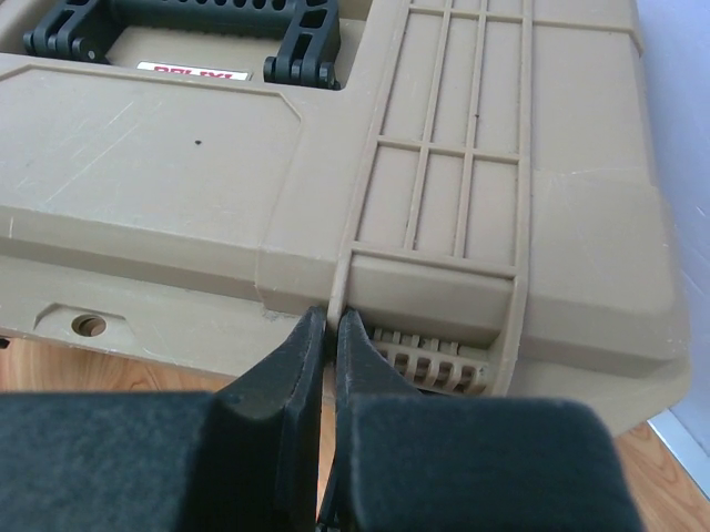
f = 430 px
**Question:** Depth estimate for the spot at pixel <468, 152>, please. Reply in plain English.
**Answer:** Seen from the camera, the spot at pixel <468, 152> lies at a depth of 16.0 centimeters.

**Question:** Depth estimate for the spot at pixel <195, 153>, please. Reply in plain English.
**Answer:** Seen from the camera, the spot at pixel <195, 153> lies at a depth of 17.2 centimeters.

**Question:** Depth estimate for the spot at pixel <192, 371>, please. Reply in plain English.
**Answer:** Seen from the camera, the spot at pixel <192, 371> lies at a depth of 16.7 centimeters.

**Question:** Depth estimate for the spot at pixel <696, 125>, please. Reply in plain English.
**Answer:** Seen from the camera, the spot at pixel <696, 125> lies at a depth of 22.4 centimeters.

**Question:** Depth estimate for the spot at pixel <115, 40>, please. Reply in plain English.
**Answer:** Seen from the camera, the spot at pixel <115, 40> lies at a depth of 23.0 centimeters.

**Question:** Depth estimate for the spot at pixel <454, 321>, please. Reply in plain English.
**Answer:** Seen from the camera, the spot at pixel <454, 321> lies at a depth of 14.3 centimeters.

